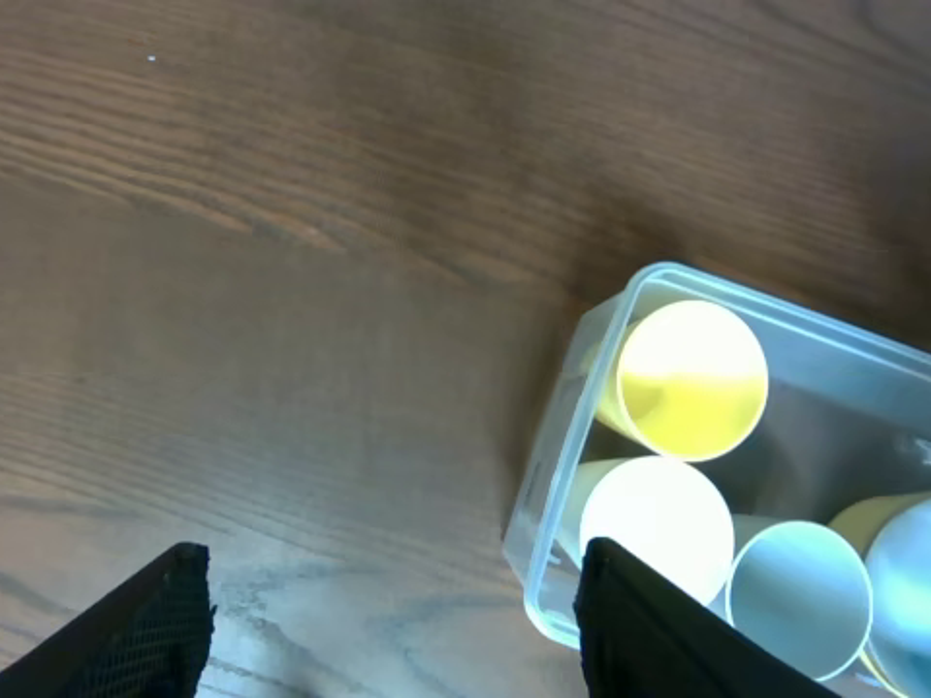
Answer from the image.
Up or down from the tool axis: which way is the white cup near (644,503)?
down
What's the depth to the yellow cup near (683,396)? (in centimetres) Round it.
33
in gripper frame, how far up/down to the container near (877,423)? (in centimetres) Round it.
down by 14
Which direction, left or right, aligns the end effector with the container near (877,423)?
right
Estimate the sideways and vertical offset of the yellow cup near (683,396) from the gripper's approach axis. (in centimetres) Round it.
right by 16; down by 10
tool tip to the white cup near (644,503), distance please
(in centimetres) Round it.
24
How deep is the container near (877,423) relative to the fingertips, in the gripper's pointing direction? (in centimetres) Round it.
26
